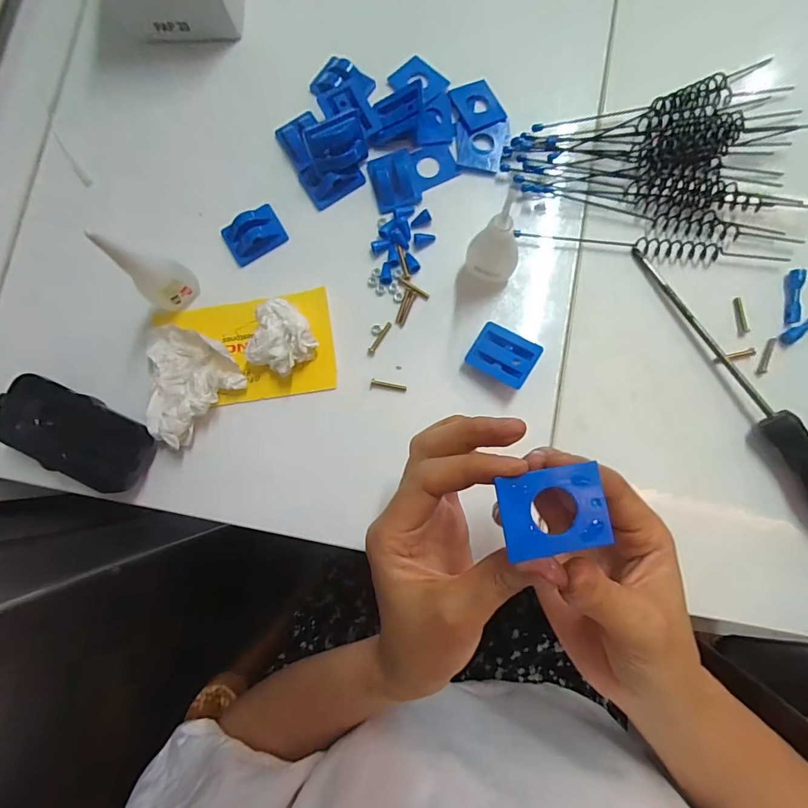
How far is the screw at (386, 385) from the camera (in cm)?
31.4
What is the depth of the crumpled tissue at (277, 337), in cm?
30.8
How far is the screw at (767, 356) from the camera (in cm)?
29.8
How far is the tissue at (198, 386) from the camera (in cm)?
31.0
